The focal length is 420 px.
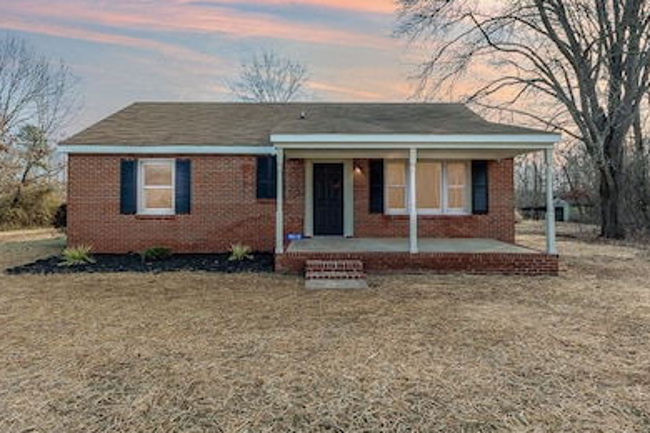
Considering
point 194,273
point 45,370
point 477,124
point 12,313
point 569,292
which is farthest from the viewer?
point 477,124

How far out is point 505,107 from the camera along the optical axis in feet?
53.2

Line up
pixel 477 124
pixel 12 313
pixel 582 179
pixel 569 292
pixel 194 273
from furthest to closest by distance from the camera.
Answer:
pixel 582 179 > pixel 477 124 > pixel 194 273 > pixel 569 292 > pixel 12 313

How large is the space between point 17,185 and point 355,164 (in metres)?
18.5

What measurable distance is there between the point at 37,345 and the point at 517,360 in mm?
4872

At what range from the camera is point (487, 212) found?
447 inches

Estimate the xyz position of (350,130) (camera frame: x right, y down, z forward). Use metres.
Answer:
(0.53, -1.79, 8.72)

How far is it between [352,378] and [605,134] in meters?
14.8

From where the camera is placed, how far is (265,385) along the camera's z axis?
3454 millimetres

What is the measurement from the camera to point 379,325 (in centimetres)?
520

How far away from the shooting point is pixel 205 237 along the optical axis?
10.7 meters

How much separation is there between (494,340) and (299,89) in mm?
26720

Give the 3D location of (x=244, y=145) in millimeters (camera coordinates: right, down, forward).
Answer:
(-2038, -1789, 10470)

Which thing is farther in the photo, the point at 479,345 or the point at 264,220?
the point at 264,220

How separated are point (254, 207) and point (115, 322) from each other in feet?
19.0

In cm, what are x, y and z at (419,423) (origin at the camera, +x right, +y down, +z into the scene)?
(63, 139, 288)

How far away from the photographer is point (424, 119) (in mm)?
10937

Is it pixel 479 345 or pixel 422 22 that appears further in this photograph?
pixel 422 22

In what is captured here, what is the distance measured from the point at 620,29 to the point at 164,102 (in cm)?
1521

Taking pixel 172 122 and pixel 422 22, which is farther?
pixel 422 22

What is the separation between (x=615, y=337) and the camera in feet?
16.0

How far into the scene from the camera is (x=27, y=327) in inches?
198

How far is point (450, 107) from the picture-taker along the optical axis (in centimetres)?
1322
